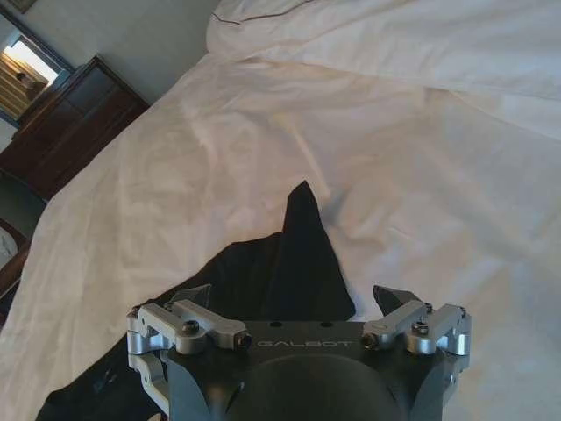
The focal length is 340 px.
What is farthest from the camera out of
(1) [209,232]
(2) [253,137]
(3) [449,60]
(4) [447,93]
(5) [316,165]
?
(2) [253,137]

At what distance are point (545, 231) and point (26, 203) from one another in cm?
346.9

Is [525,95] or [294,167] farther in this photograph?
[294,167]

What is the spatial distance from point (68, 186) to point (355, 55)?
1334 millimetres

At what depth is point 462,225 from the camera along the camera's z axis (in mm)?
302

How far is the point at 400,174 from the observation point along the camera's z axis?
0.38m

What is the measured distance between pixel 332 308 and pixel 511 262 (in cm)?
15.3

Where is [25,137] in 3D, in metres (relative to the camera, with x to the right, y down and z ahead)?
(-1.898, -0.577, 2.574)

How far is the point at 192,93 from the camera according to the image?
112.5cm

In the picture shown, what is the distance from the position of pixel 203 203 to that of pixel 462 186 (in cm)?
42.0

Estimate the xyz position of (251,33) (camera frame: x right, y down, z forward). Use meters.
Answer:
(-0.068, -0.478, 0.908)

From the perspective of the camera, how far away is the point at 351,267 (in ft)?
1.15

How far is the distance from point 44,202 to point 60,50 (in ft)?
4.30

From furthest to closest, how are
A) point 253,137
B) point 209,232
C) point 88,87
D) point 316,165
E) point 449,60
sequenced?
point 88,87, point 253,137, point 209,232, point 316,165, point 449,60

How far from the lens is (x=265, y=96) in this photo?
728 millimetres

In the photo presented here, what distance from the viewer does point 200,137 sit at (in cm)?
81.6

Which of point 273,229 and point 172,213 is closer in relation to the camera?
point 273,229

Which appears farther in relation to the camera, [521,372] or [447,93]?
[447,93]

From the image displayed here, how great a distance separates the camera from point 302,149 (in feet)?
1.73

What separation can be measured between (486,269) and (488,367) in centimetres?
7.4

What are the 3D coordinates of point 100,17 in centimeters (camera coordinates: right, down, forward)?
(-145.7, -161.6, 281.0)

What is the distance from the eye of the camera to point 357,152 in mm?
455

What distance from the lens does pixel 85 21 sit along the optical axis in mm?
2782
